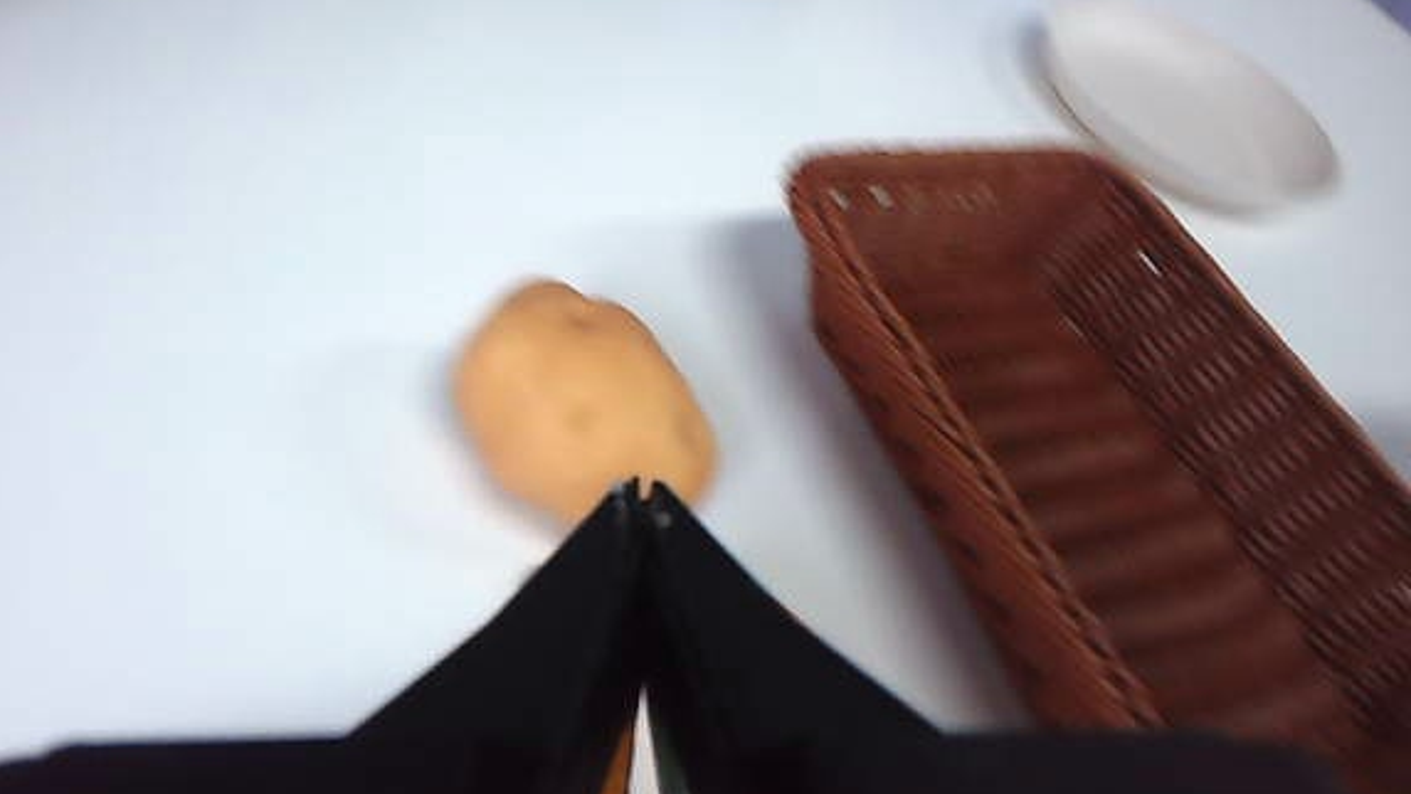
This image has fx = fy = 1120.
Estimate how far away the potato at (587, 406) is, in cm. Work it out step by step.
Actual size: about 6.5 cm
Edges: (486, 474), (664, 355)
Apparent size = sqrt((664 - 486)^2 + (474 - 355)^2) = 214 px
Depth = focal length * actual size / apparent size = 1120 * 6.5 / 214 = 34.0 cm
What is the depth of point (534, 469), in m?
0.325
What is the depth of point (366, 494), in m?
0.349
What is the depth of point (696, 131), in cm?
53.3
